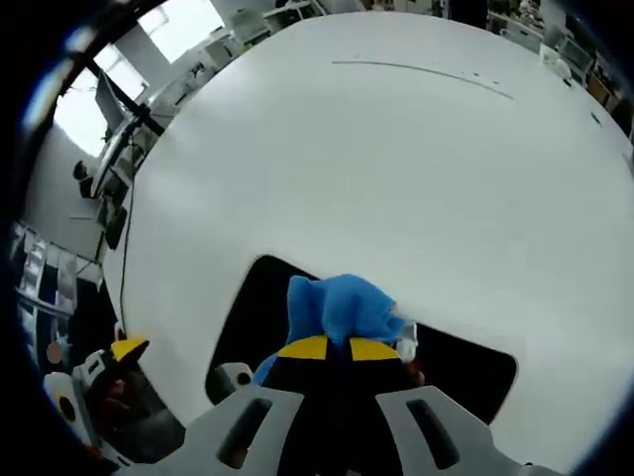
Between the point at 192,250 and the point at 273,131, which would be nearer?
the point at 192,250

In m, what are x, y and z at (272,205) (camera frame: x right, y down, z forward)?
(-0.051, -0.033, 0.183)

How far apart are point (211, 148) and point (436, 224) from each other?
0.30 metres

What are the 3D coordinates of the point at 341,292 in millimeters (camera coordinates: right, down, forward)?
(7, 28, 115)

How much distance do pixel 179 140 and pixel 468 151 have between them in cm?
48.1

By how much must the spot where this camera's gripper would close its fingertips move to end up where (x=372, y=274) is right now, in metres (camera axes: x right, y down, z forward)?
(0.019, -0.033, 0.015)

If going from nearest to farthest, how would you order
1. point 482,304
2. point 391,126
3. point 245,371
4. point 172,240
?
point 482,304 → point 245,371 → point 391,126 → point 172,240

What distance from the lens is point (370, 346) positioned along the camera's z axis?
90 mm

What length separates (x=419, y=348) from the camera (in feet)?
0.37

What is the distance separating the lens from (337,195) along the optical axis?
17.0 centimetres

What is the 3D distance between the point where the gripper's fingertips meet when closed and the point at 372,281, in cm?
3.6

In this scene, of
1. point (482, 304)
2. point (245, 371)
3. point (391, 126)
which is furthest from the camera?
point (391, 126)

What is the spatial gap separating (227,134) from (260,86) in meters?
0.13

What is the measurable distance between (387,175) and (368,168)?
0.02 m

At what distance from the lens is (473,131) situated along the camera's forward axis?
0.16 metres

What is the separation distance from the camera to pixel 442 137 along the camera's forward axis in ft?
0.54

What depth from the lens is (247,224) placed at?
0.18m

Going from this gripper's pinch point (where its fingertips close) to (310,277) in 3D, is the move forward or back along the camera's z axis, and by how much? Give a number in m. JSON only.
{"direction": "forward", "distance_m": 0.020}

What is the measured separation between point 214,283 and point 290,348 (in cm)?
12.7

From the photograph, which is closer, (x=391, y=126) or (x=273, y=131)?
(x=391, y=126)

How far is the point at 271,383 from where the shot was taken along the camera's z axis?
6.0 centimetres

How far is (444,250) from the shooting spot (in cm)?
13.5

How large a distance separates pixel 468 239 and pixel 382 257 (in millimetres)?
68

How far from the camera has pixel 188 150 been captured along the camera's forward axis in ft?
0.90

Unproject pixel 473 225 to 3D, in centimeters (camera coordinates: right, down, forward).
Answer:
(11.1, -1.2, 13.3)

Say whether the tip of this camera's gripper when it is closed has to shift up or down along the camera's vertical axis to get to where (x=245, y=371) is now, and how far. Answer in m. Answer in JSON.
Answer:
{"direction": "down", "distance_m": 0.050}
